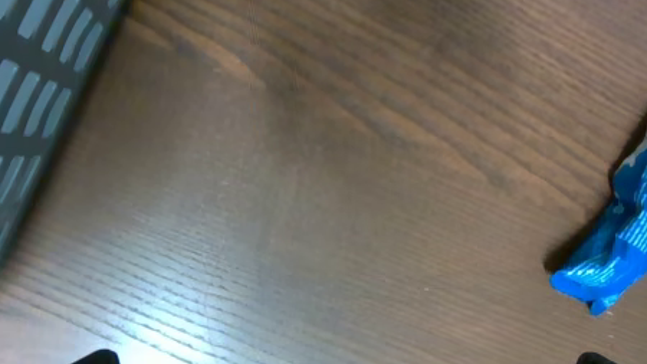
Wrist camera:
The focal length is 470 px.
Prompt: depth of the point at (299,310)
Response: I'd say 29.8 cm.

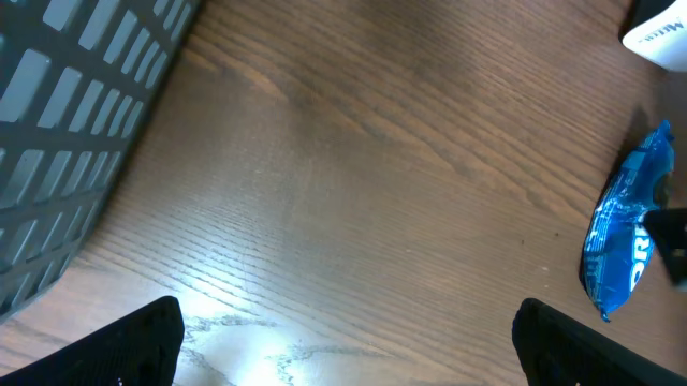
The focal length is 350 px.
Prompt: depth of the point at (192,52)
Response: I'd say 27.4 cm.

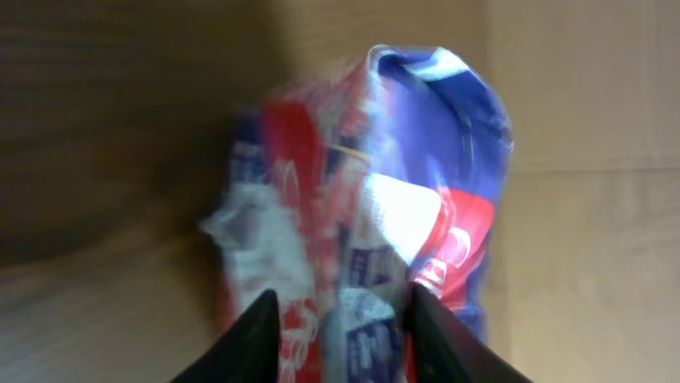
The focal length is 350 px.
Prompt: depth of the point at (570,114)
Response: I'd say 47.3 cm.

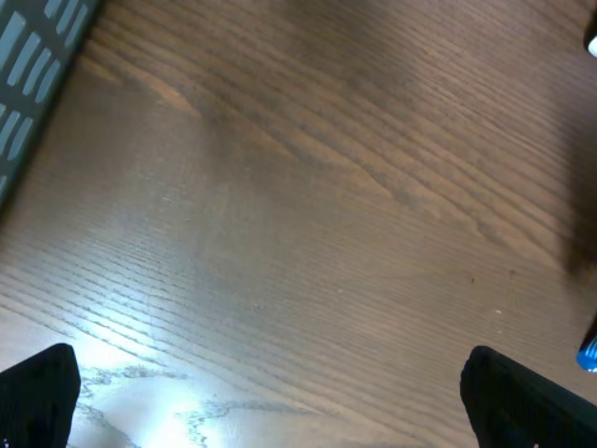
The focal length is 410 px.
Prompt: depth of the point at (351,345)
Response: I'd say 32.6 cm.

